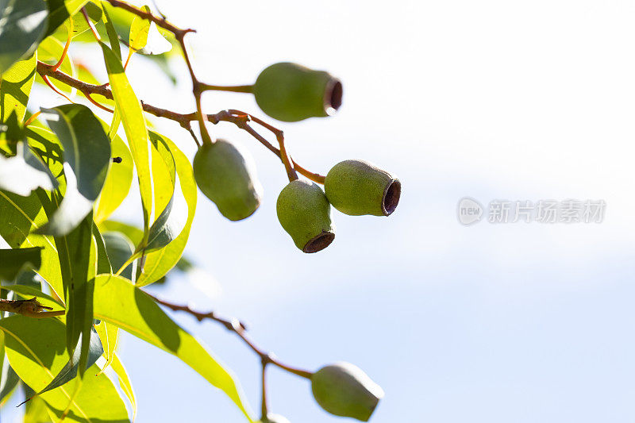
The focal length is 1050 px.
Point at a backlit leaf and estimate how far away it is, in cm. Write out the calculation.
Pixel: (160, 331)
Edge pixels: (95, 282), (252, 420)
Size in pixels = √((252 - 95)² + (420 - 282)²) = 209 px
Real size ≈ 7.2 cm
Distance from the camera = focal length × real size / size in pixels = 1050 × 7.2 / 209 = 36.2 cm
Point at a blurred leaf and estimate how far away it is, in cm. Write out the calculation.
Pixel: (132, 128)
Edge pixels: (103, 44), (146, 237)
Size in pixels = √((146 - 103)² + (237 - 44)²) = 198 px
Real size ≈ 6.8 cm
Distance from the camera = focal length × real size / size in pixels = 1050 × 6.8 / 198 = 36.1 cm
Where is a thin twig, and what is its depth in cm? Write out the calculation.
Pixel: (180, 117)
Edge pixels: (37, 67), (323, 177)
Size in pixels = √((323 - 37)² + (177 - 67)²) = 306 px
Real size ≈ 11.2 cm
Distance from the camera = focal length × real size / size in pixels = 1050 × 11.2 / 306 = 38.4 cm
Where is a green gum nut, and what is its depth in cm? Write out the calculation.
Pixel: (297, 92)
Edge pixels: (253, 88), (341, 96)
Size in pixels = √((341 - 253)² + (96 - 88)²) = 88 px
Real size ≈ 2.9 cm
Distance from the camera = focal length × real size / size in pixels = 1050 × 2.9 / 88 = 34.6 cm
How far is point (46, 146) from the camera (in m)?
0.39
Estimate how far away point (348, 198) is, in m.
0.38
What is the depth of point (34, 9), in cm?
32.7
